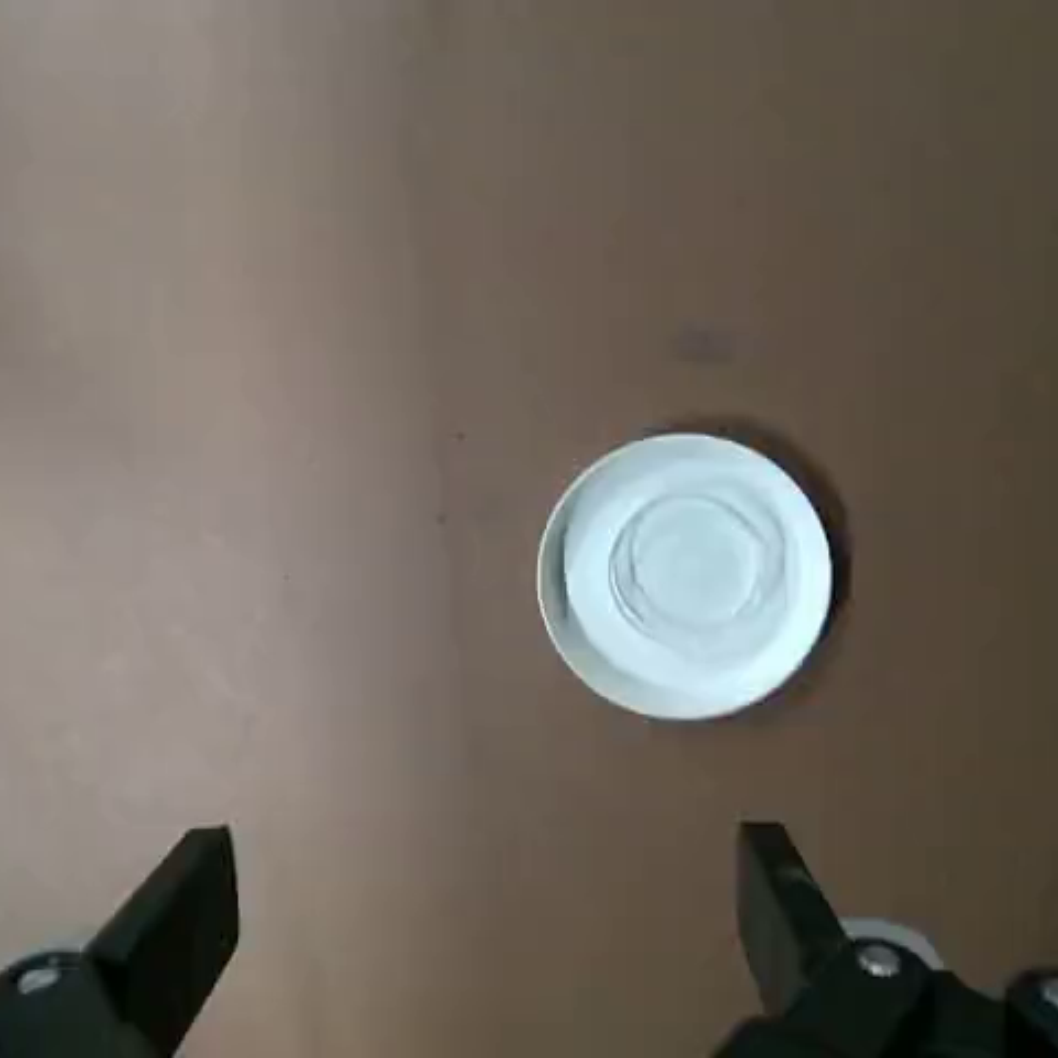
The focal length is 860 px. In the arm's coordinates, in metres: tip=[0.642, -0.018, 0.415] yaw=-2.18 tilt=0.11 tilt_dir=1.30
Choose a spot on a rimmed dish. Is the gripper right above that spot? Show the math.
Rimmed dish: at (686, 574)
Where the gripper would land: (594, 521)
Error right in the image ~ 0.059 m
Error up in the image ~ -0.034 m
Image right, in the arm's axes = (cos(yaw), sin(yaw)) = (cos(-2.18), sin(-2.18)) = (-0.572, -0.820)
Image up, in the arm's axes = (-sin(yaw), cos(yaw)) = (0.820, -0.572)
Move = error right * image right + error up * image up = 0.059 * (-0.572, -0.820) + (-0.034) * (0.820, -0.572) = (-0.062, -0.029) m
Goal = tip + move = (0.642, -0.018) + (-0.062, -0.029) = (0.580, -0.047) m
Distance to move = sqrt((-0.062)**2 + (-0.029)**2) = 0.068 m
Lined up (within 0.02 m)? 0.068 >= 0.02, so no
